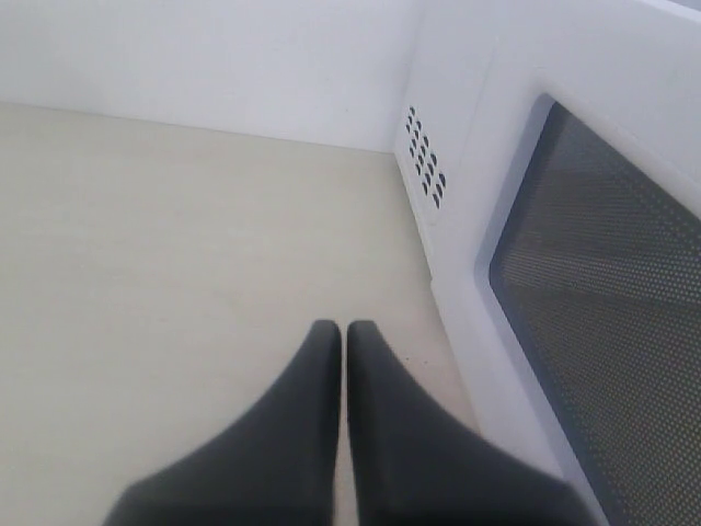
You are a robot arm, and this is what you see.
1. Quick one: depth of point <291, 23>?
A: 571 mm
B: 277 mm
A
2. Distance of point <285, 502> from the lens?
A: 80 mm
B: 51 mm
B
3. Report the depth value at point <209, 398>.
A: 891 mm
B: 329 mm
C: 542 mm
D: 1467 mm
B
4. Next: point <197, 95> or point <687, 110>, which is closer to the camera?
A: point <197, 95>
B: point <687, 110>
B
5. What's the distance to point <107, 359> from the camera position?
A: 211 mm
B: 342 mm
B
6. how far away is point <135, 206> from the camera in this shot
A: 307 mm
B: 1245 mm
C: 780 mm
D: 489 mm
D
